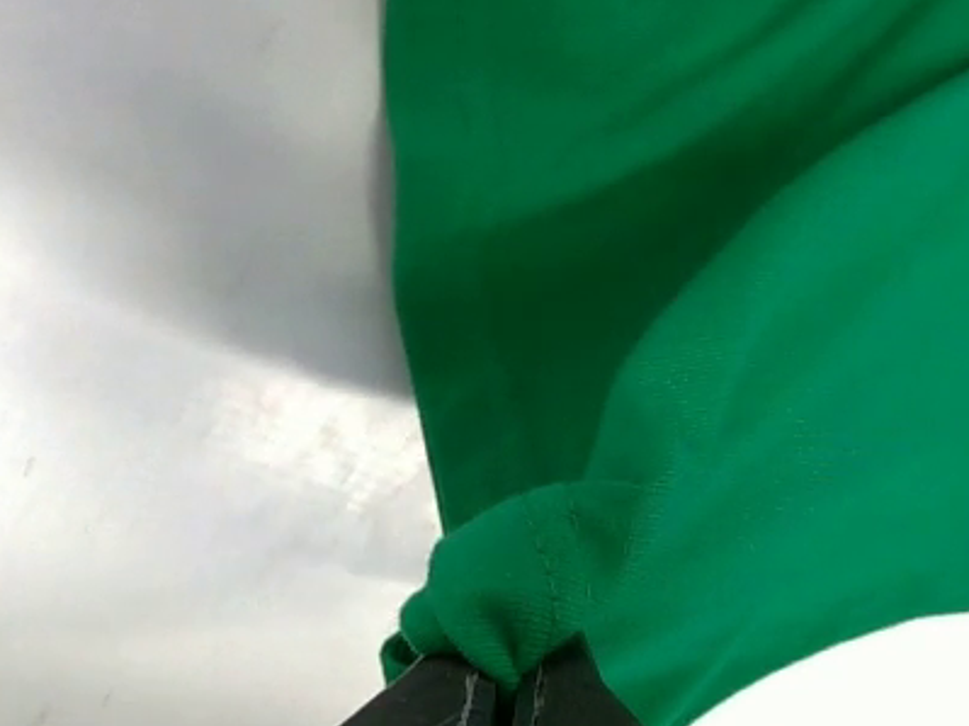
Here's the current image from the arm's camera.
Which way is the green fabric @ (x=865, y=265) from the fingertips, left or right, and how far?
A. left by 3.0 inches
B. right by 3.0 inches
B. right by 3.0 inches
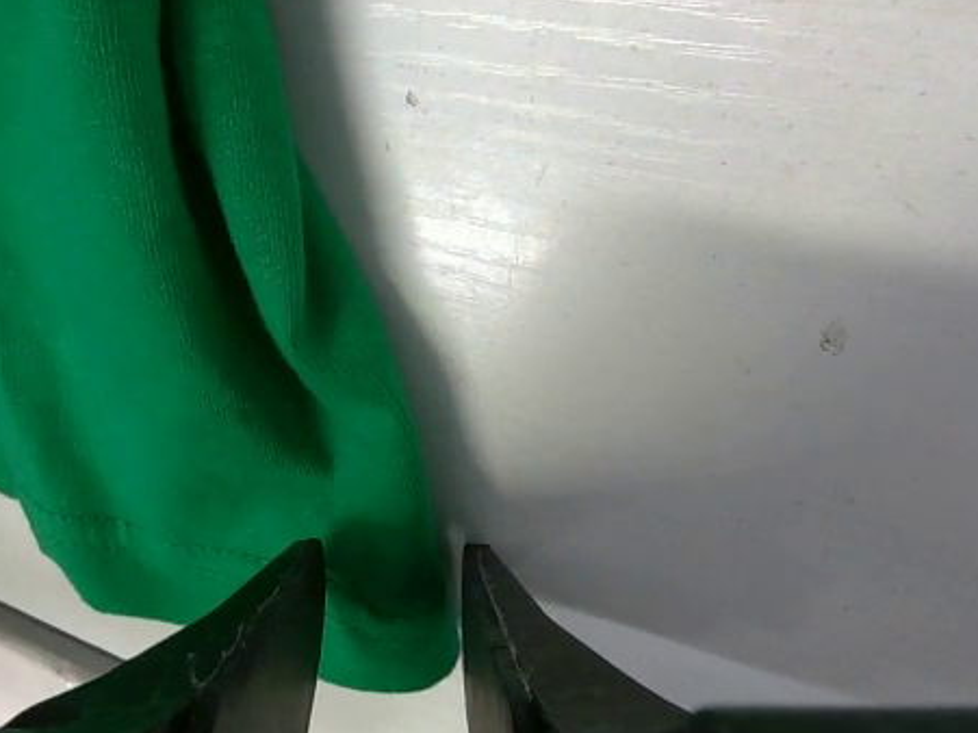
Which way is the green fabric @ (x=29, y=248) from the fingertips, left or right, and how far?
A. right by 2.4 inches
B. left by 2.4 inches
B. left by 2.4 inches
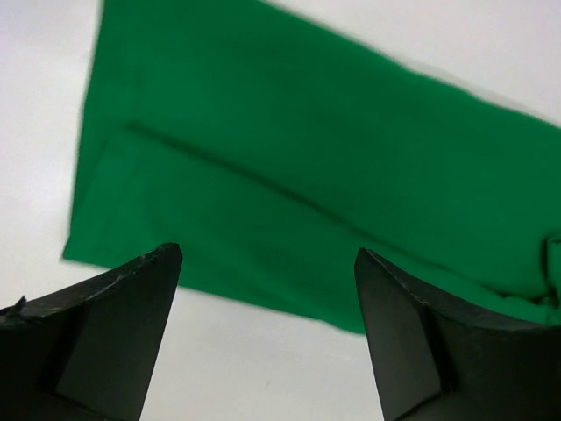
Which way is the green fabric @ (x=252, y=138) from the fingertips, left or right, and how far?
Left by 0.5 inches.
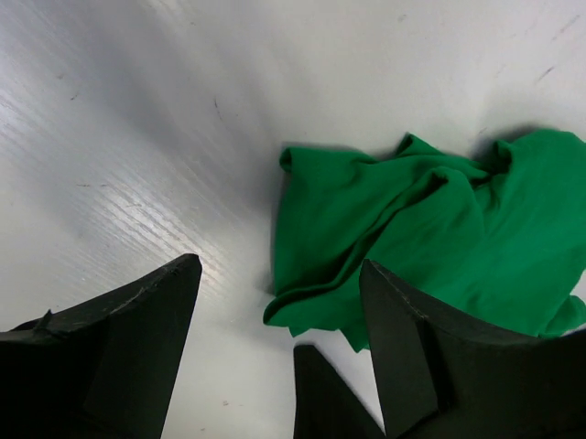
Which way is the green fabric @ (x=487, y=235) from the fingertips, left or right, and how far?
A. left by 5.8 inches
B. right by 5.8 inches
B. right by 5.8 inches
